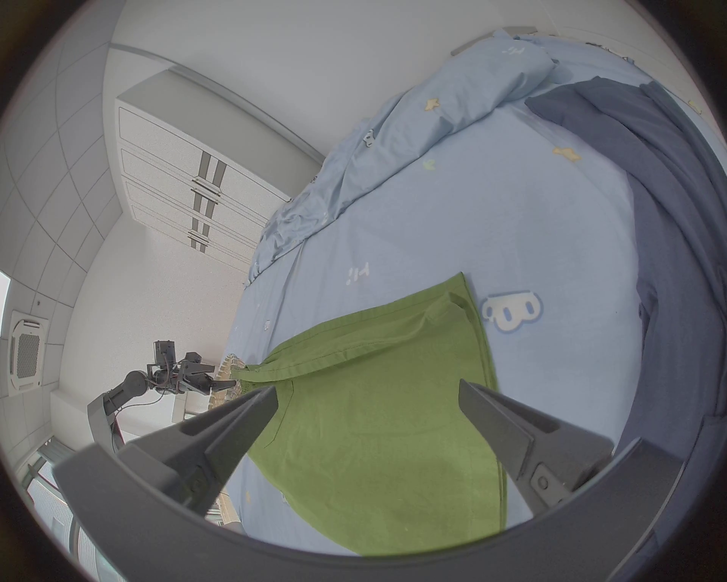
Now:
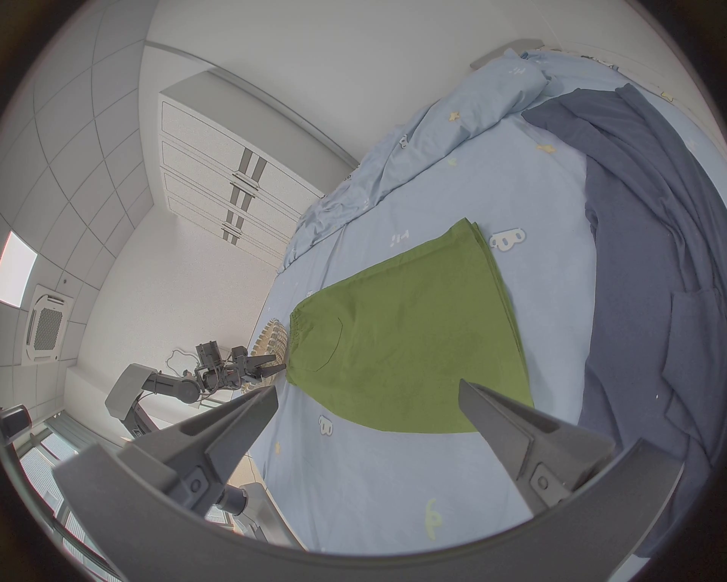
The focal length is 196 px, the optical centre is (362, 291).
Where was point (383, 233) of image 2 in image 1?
[341, 262]
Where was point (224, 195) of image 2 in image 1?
[187, 202]
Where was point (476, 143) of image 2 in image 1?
[462, 140]
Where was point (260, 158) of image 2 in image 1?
[219, 162]
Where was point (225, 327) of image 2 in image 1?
[201, 338]
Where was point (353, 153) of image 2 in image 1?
[323, 151]
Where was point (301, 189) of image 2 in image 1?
[265, 193]
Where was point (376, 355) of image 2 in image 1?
[322, 451]
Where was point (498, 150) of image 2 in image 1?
[493, 151]
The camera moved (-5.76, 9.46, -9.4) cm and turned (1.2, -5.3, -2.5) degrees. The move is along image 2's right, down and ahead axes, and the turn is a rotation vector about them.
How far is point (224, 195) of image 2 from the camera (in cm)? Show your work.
In image 1: (187, 202)
Lens distortion: too large to triangulate
Estimated depth ≈ 141.8 cm
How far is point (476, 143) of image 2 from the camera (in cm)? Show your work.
In image 1: (462, 140)
Lens distortion: too large to triangulate
Estimated depth ≈ 34.6 cm
